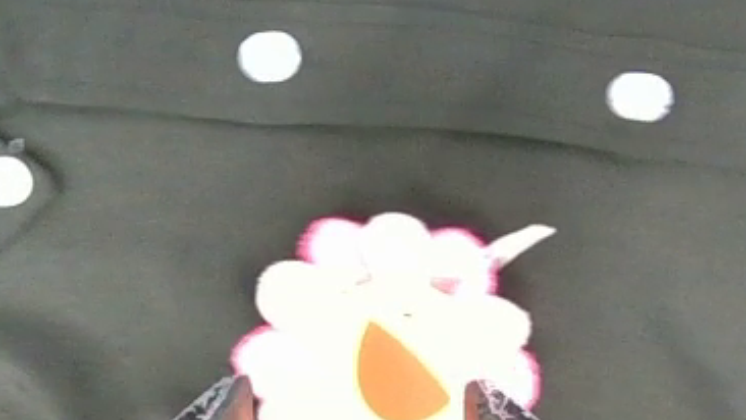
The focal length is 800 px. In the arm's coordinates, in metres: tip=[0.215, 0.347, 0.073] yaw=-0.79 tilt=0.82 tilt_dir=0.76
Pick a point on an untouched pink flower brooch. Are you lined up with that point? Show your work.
Untouched pink flower brooch: at (386, 317)
Where the gripper would land, going straight down: (354, 365)
Error right in the picture: about 0.007 m
Error up in the picture: about 0.011 m
Picture right, in the arm's axes = (cos(yaw), sin(yaw)) = (cos(-0.79), sin(-0.79)) = (0.704, -0.710)
Picture up, in the arm's axes = (-sin(yaw), cos(yaw)) = (0.710, 0.704)
Move = error right * picture right + error up * picture up = 0.007 * (0.704, -0.710) + 0.011 * (0.710, 0.704) = (0.013, 0.003) m
Goal = tip + move = (0.215, 0.347) + (0.013, 0.003) = (0.228, 0.350) m
Distance to move = sqrt(0.013^2 + 0.003^2) = 0.013 m
Lined up (within 0.02 m)? 0.013 < 0.02, so yes
